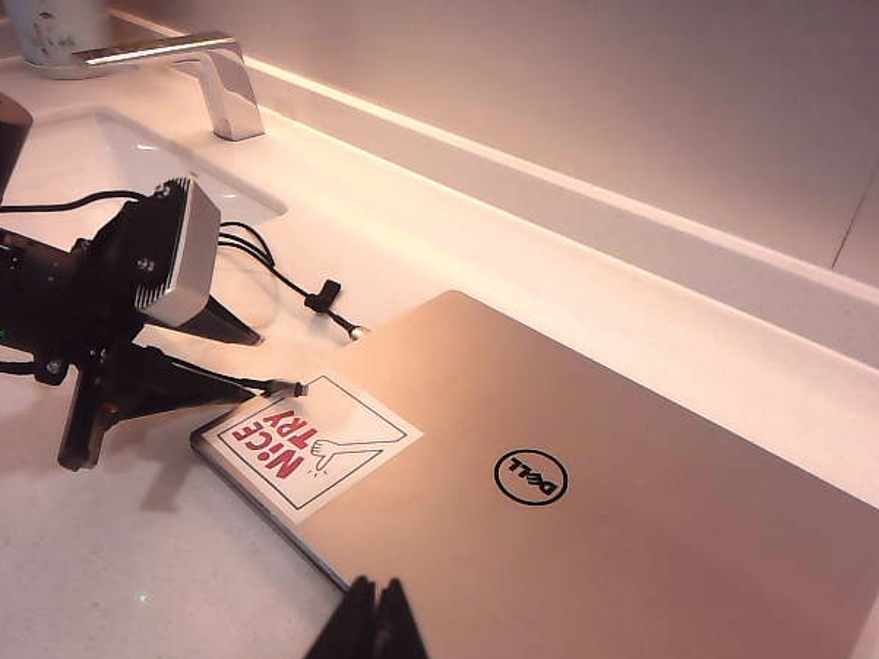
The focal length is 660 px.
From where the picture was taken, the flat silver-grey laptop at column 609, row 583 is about 31.3 centimetres away.
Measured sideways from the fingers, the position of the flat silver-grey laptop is 8.4 centimetres right.
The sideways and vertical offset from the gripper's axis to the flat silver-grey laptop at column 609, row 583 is 8.4 centimetres right and 17.6 centimetres down.
